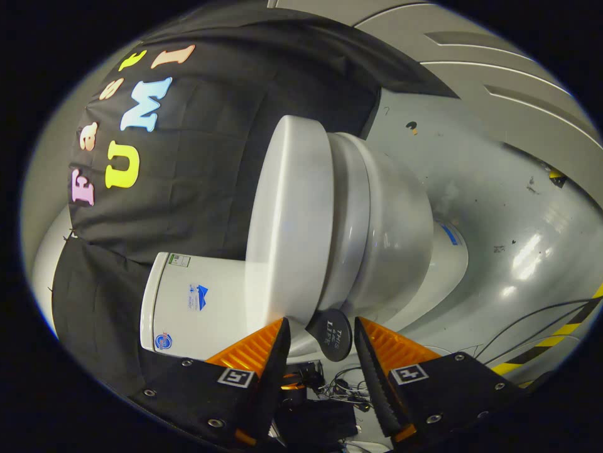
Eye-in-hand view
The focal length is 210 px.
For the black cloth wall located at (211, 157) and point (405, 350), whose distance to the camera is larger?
the black cloth wall located at (211, 157)
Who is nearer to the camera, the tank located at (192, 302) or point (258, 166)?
the tank located at (192, 302)
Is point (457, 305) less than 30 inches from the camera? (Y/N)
Y
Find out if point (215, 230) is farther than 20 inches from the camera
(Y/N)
Y
